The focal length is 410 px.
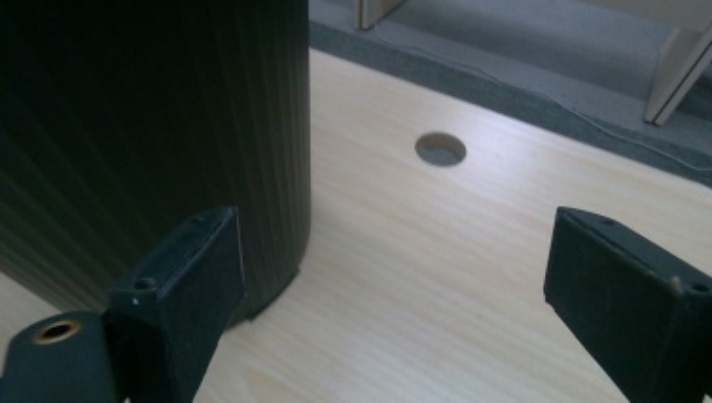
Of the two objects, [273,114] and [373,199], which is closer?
[273,114]

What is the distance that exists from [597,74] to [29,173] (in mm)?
1919

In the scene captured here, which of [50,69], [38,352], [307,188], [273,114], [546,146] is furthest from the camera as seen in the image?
[546,146]

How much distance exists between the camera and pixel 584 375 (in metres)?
0.27

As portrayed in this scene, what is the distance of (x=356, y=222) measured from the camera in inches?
13.47

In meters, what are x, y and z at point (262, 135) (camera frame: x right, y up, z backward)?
(-0.042, 0.030, -0.184)

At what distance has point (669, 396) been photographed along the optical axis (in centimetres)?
6.6

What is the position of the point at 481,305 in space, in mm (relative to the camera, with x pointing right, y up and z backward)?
(90, -75, -295)

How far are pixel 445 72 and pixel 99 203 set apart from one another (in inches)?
63.58

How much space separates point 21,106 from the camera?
0.11 meters

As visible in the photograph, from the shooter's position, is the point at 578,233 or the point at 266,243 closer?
the point at 578,233

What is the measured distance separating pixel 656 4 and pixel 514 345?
1.43 m

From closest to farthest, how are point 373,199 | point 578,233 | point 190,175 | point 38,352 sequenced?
1. point 38,352
2. point 578,233
3. point 190,175
4. point 373,199

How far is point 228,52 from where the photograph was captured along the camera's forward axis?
14.2 cm

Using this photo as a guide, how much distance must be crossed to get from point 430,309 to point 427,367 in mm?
41

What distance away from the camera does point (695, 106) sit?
1510mm

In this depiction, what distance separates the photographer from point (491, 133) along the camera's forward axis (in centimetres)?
41.7

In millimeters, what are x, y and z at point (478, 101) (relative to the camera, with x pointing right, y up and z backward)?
(446, 367, -1502)

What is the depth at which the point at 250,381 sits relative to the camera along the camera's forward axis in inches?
10.24

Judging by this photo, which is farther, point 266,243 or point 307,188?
point 307,188

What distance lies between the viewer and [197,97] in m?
0.14

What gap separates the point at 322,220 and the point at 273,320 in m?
0.09

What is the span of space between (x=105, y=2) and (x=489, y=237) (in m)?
0.30
